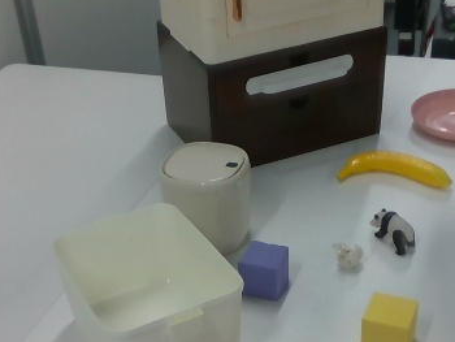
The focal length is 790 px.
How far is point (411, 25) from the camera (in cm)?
105.3
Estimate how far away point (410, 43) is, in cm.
108.7
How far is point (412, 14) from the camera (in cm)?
104.6
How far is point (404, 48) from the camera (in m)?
1.096
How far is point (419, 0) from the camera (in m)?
1.070
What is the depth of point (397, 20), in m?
1.057
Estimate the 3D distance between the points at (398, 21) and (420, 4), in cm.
4.4
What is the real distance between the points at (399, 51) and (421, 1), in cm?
7.1
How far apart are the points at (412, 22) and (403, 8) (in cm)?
2.2
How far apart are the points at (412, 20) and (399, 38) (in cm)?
4.7
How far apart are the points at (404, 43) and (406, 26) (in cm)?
3.6
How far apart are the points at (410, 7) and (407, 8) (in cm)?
0.4
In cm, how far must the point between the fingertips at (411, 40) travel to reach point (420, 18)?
4.7
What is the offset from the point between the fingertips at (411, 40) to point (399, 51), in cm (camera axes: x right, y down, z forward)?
-2.5, 2.4, -3.6
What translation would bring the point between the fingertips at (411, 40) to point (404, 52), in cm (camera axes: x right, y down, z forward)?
-2.0, 2.8, -4.3
